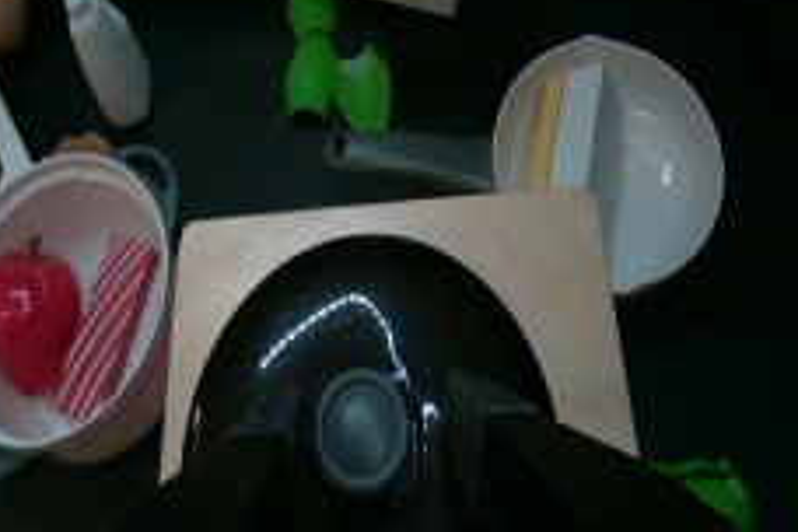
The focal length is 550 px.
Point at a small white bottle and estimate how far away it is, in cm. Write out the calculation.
Location: (110, 50)
Opposite edges: (80, 64), (133, 38)
Apparent size = √((133 − 80)² + (64 − 38)²) = 59 px
Actual size ≈ 3.3 cm
Distance from the camera = focal length × actual size / apparent size = 550 × 3.3 / 59 = 30.8 cm
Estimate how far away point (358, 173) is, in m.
0.323
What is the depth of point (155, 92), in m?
0.357
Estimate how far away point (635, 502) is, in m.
0.082
